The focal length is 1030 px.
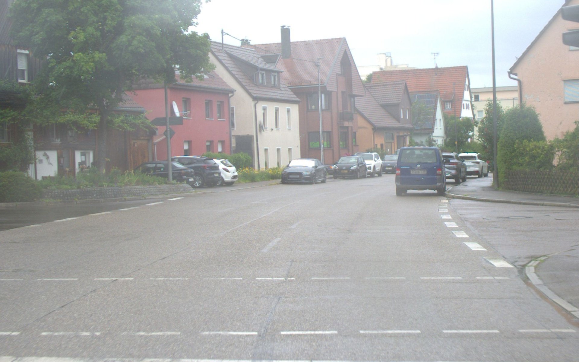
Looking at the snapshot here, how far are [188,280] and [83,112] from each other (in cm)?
3429

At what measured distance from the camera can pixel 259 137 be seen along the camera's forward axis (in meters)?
67.2

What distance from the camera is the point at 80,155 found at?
46.7 meters

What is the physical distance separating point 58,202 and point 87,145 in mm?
11842

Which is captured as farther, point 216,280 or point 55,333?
point 216,280

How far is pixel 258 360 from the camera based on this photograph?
7986 millimetres

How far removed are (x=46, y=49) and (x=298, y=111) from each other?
37030mm

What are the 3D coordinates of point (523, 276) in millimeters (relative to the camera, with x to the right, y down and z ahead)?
(3145, 1317, 13784)

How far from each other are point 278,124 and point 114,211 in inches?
1566

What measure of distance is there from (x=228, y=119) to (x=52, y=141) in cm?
2019

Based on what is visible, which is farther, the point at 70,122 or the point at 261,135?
the point at 261,135

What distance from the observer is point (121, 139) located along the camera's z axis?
5027 centimetres

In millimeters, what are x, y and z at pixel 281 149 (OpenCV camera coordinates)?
(-409, -1890, 70064)

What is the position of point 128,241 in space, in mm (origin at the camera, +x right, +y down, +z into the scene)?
(-3006, 1203, 19549)

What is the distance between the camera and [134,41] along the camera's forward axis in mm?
36556

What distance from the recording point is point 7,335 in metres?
9.05

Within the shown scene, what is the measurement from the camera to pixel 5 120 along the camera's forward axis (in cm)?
4054

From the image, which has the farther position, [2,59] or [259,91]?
[259,91]

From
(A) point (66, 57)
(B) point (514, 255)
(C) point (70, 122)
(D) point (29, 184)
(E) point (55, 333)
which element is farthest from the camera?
(C) point (70, 122)

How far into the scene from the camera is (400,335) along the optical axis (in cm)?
926

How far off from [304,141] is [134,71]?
117ft

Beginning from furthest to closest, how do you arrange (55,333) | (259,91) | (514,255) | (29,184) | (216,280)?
(259,91)
(29,184)
(514,255)
(216,280)
(55,333)

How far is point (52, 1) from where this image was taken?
37532 mm
